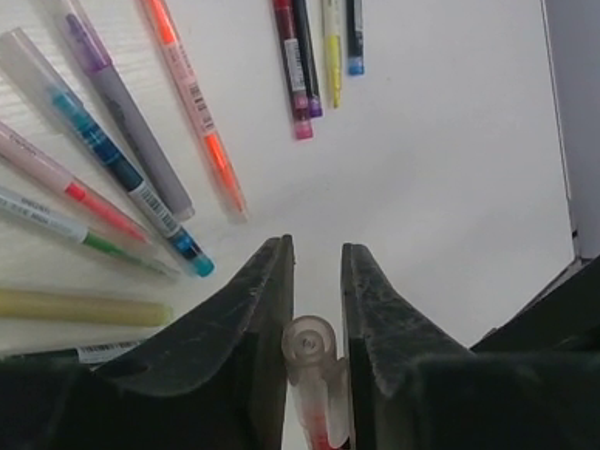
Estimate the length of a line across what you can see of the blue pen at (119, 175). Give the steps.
True size ≈ 13.9 cm
Endpoints: (2, 37), (204, 275)
Size in the image = √((204 − 2)² + (275 − 37)²) = 312 px
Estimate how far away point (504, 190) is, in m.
0.56
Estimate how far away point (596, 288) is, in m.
0.18
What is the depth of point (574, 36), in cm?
67.9
